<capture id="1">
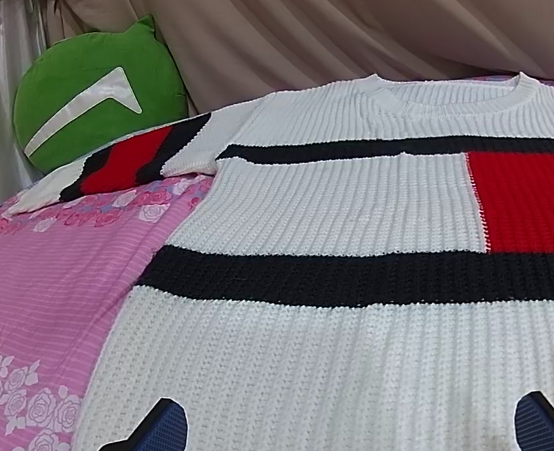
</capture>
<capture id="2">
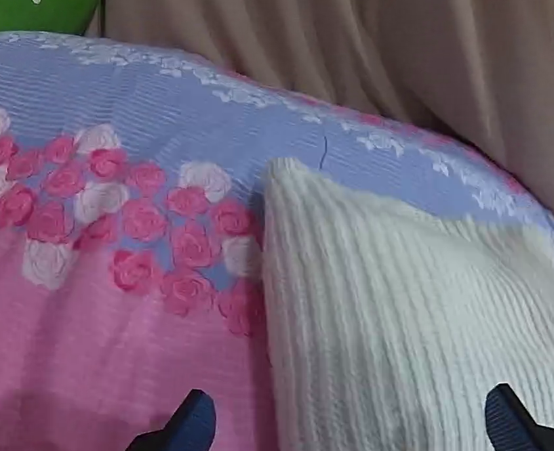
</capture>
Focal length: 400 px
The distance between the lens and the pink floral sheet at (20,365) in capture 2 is 14.5 centimetres.
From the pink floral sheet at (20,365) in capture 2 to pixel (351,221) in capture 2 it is 17.7 centimetres.
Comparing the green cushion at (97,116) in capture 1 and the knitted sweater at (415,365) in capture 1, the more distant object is the green cushion.
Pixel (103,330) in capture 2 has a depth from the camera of 17.6 centimetres.
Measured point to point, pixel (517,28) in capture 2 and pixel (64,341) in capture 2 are 48.4 centimetres apart.
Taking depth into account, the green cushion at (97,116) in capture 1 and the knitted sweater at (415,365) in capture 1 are 69.1 centimetres apart.
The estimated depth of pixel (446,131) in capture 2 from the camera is 50.4 centimetres.
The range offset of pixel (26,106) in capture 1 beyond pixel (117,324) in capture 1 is 42.2 centimetres.
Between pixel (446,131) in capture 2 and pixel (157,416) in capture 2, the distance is 49.6 centimetres.
